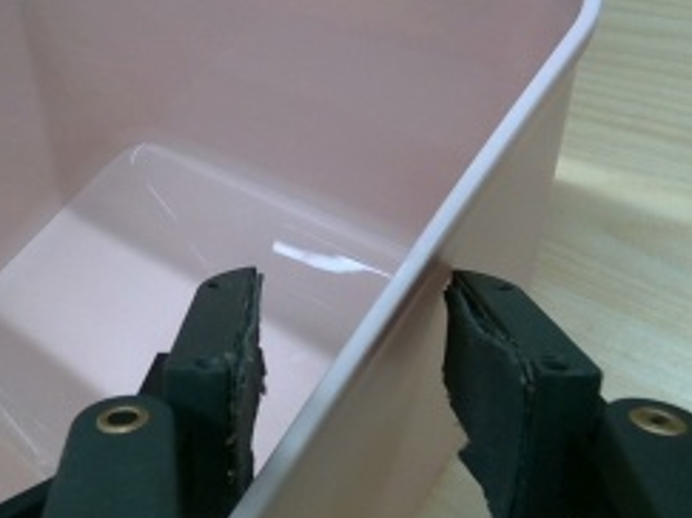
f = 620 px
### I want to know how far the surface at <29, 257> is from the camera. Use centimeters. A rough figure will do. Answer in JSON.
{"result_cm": 27}

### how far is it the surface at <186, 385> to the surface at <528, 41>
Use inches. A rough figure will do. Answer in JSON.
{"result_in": 5}

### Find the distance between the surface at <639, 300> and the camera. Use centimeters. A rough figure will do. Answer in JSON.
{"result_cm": 22}

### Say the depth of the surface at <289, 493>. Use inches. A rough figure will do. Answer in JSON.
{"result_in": 3}

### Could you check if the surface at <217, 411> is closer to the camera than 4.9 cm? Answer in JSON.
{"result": false}

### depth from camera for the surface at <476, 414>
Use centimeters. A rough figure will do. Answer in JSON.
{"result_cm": 9}

